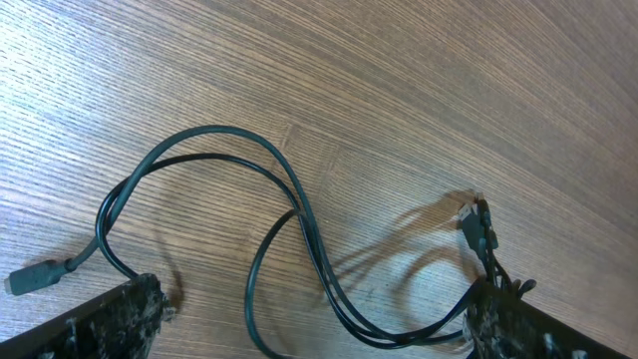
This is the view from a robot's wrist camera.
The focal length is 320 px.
Does the plug at (32, 278) lie on the left-hand or right-hand side of the gripper? Left
Give me the range from the camera to the plug at (32, 278). Use mm. No need to be exact. Around 160 mm
